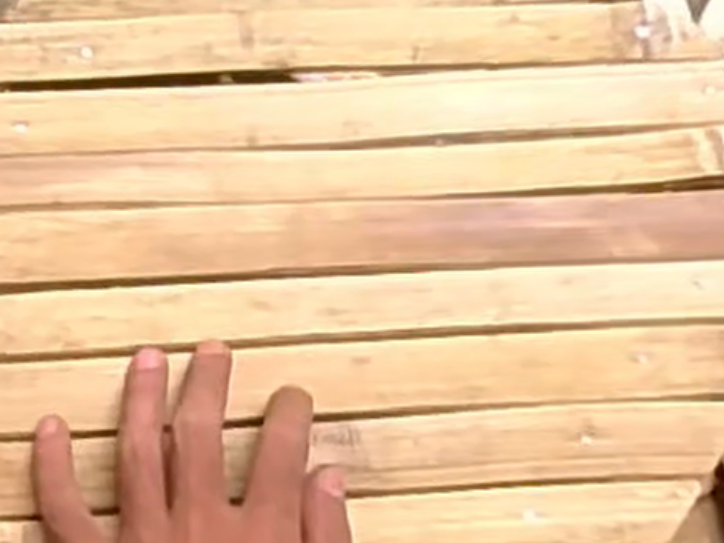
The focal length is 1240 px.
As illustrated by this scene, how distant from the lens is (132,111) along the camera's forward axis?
528 mm

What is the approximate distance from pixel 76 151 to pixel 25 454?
129 mm

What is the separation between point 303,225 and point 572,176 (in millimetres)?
118

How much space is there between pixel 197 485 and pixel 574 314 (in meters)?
0.18

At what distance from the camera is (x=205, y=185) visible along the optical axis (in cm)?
52.2

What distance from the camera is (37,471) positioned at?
46.4cm

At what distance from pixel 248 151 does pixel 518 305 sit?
128 mm

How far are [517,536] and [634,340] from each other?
0.317 ft

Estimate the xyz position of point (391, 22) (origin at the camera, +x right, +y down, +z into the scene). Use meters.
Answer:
(0.011, -0.111, 0.563)

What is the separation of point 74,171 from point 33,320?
0.220 ft

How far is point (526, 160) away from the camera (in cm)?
55.5

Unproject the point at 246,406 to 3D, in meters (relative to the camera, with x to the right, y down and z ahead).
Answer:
(-0.047, 0.054, 0.495)

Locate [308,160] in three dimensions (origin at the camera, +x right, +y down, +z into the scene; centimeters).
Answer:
(-2.4, -4.7, 53.4)

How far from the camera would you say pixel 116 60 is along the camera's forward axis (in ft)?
1.72

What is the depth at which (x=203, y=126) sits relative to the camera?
1.741ft

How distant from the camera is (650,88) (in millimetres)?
584

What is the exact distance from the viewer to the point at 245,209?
52.2cm

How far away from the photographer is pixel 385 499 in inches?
19.70
